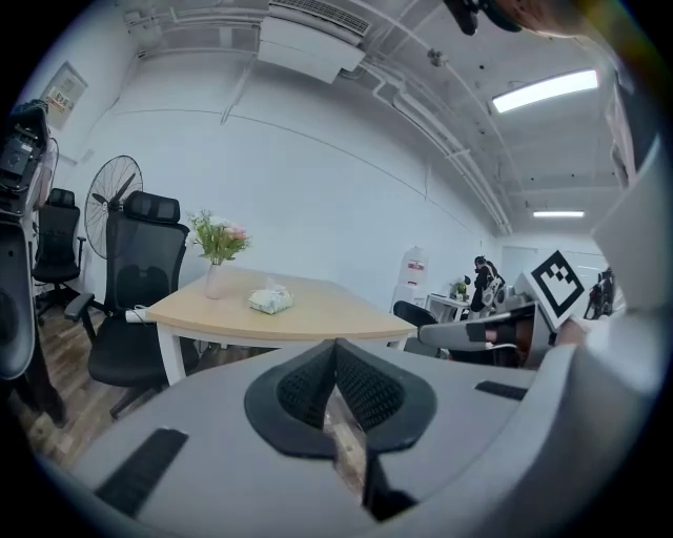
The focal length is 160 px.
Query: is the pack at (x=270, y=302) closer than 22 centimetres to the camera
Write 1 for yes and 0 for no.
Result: 0
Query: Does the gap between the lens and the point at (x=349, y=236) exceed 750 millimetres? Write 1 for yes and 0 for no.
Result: 1
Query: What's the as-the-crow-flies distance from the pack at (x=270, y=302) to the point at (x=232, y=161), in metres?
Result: Roughly 1.403 metres
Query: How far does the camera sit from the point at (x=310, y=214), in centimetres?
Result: Roughly 146.5 centimetres
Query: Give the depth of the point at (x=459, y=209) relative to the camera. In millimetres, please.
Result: Roughly 2593 millimetres
